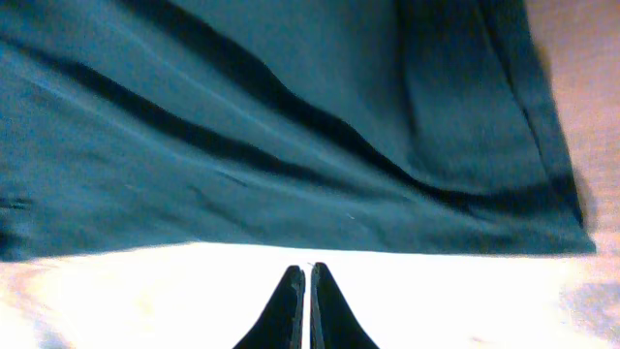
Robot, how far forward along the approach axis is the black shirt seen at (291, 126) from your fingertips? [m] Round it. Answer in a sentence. The approach-axis offset between the TCP and the black shirt seen at (291, 126) is 0.09 m.
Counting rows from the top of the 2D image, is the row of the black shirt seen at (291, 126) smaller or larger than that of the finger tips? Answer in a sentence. The row number is smaller for the black shirt seen at (291, 126).
